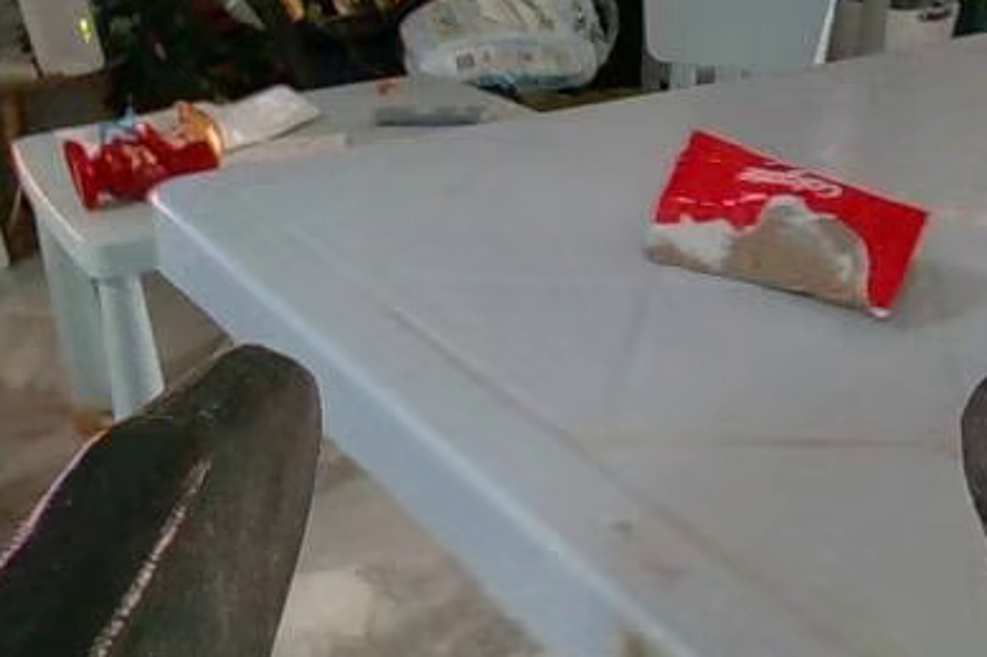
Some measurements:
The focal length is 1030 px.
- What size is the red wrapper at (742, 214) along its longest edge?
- Around 105 mm long.
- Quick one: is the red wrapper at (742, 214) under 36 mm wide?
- No.
